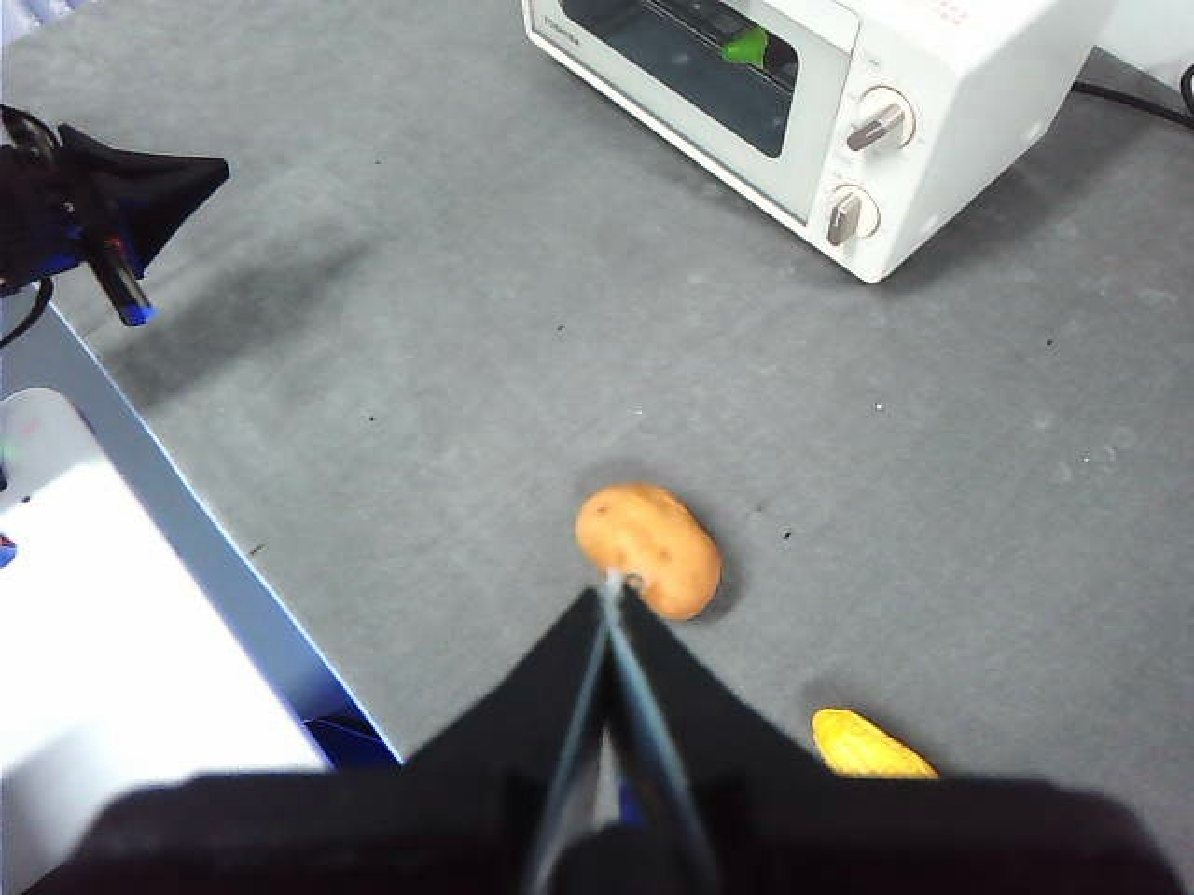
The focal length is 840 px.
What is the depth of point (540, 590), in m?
0.507
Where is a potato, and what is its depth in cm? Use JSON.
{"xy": [652, 549], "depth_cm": 46.4}
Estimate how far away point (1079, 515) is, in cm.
52.6
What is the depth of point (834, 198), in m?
0.540
